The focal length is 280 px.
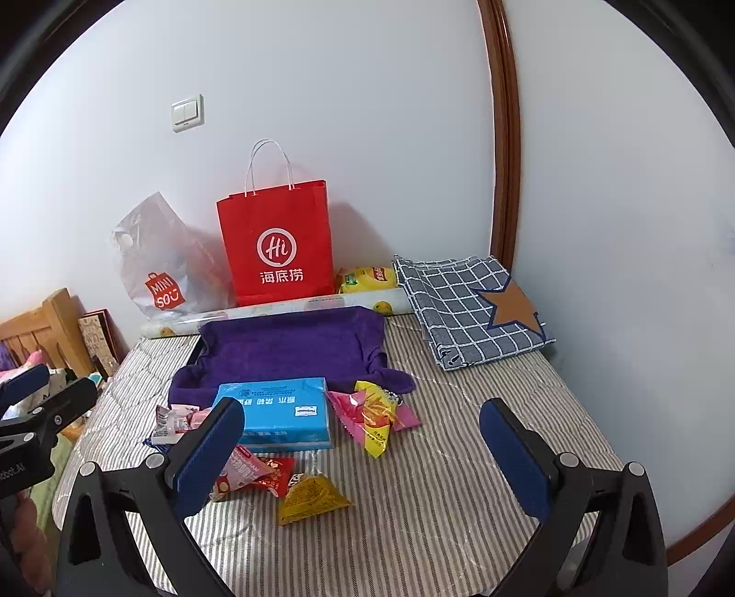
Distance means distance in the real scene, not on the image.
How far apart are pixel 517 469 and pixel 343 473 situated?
0.274 meters

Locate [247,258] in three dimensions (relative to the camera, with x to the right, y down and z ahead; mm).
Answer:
(-243, -128, 551)

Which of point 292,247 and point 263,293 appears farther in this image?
point 263,293

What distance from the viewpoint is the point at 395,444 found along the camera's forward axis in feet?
1.099

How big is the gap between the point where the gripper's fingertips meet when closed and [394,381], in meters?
0.289

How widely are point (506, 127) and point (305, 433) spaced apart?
2.582ft

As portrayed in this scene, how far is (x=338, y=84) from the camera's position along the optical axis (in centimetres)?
48.2

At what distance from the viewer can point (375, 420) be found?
1.043 ft

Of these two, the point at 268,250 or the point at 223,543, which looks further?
the point at 268,250

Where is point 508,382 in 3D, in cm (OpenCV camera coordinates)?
(23.8, 10.3, 41.1)

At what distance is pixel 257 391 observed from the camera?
340mm

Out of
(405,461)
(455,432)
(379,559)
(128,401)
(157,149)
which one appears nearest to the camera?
(379,559)

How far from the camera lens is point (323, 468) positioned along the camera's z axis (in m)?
0.305

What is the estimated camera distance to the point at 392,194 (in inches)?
25.23

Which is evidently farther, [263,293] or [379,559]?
[263,293]

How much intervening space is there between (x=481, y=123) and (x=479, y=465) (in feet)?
2.472

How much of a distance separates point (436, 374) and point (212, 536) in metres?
0.399

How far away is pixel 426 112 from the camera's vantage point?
537mm

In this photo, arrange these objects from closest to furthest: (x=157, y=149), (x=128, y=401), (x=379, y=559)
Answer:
1. (x=379, y=559)
2. (x=128, y=401)
3. (x=157, y=149)

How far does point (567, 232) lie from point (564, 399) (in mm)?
340

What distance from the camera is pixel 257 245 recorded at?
0.538 metres

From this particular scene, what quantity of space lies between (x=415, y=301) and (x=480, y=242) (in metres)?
0.366

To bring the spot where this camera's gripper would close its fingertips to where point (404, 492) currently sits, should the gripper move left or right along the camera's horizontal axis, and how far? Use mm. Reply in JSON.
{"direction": "right", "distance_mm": 46}

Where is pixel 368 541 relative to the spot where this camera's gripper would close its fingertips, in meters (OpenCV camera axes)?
(0.005, 0.193, 0.096)

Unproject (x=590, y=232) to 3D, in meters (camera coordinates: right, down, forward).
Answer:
(0.432, -0.165, 0.387)

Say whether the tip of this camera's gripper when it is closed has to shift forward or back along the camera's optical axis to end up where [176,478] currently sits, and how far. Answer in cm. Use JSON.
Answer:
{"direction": "back", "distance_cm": 7.4}

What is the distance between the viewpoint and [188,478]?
0.060 m
